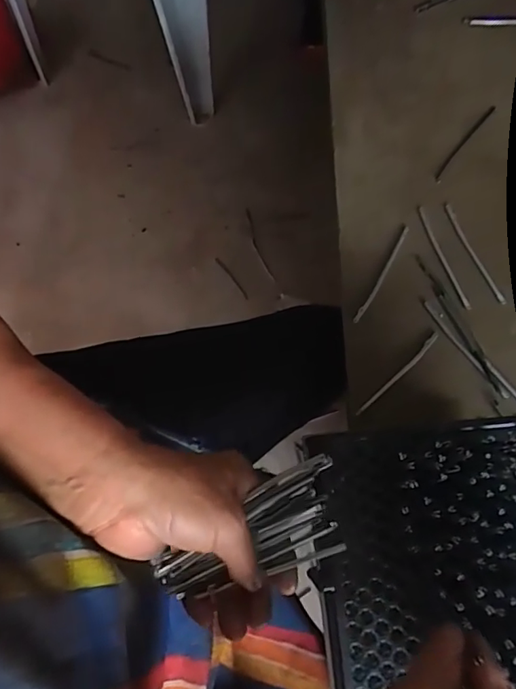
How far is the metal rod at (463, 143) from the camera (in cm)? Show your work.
Endpoints: (493, 105), (435, 179)
Physical size ~ 9.4 cm
Size in the image = sqrt((493 - 435)**2 + (179 - 105)**2) = 94 px
Focal length ~ 530 px
Depth = focal length * physical size / size in the image = 530 * 9.4 / 94 = 53.0 cm
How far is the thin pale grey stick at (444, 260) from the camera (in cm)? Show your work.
Endpoints: (417, 207), (467, 310)
Physical size ~ 10.6 cm
Size in the image = sqrt((467 - 417)**2 + (310 - 207)**2) = 114 px
Depth = focal length * physical size / size in the image = 530 * 10.6 / 114 = 49.3 cm
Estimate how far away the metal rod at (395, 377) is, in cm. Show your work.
Endpoints: (437, 334), (358, 416)
Physical size ~ 9.9 cm
Size in the image = sqrt((437 - 358)**2 + (416 - 334)**2) = 114 px
Depth = focal length * physical size / size in the image = 530 * 9.9 / 114 = 46.0 cm
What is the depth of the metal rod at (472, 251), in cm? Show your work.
Endpoints: (444, 204), (503, 305)
Physical size ~ 10.9 cm
Size in the image = sqrt((503 - 444)**2 + (305 - 204)**2) = 117 px
Depth = focal length * physical size / size in the image = 530 * 10.9 / 117 = 49.4 cm
